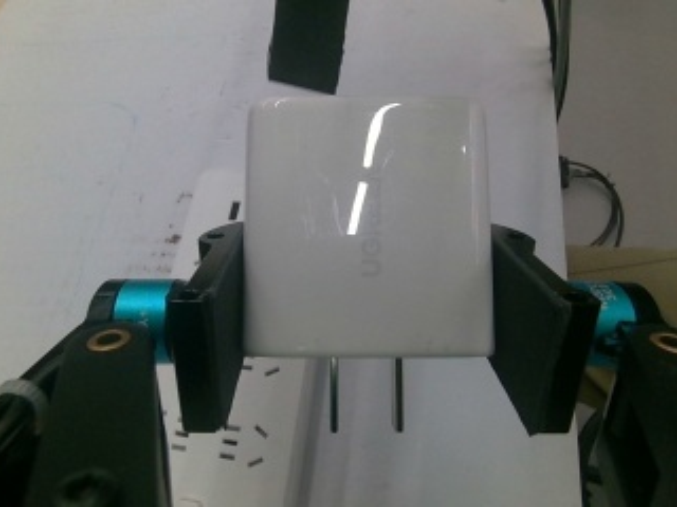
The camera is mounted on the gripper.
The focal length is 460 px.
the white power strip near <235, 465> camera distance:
21 cm
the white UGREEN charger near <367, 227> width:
5 cm
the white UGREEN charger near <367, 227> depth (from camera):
9 cm
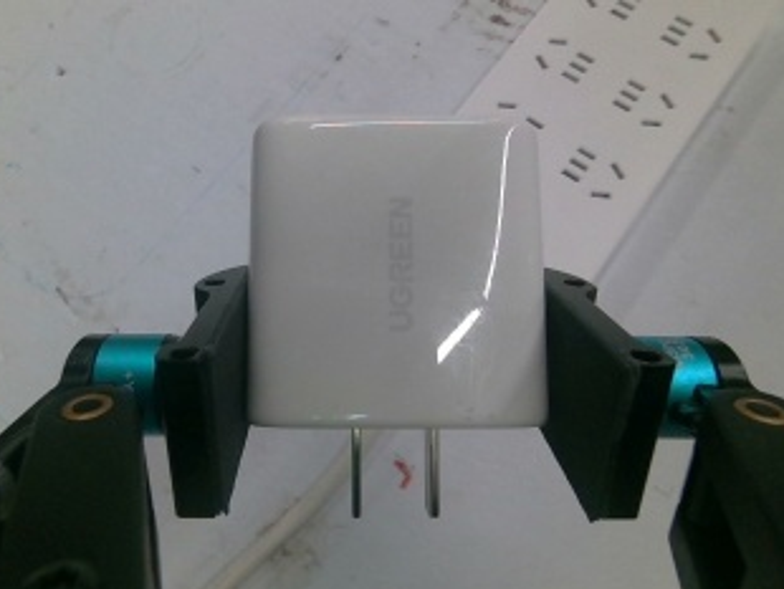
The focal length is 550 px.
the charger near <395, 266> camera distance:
9 cm
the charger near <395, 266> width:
5 cm
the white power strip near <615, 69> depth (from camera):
24 cm
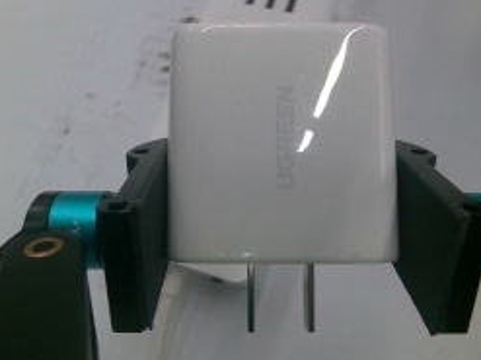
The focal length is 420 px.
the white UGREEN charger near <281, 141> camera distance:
9 cm
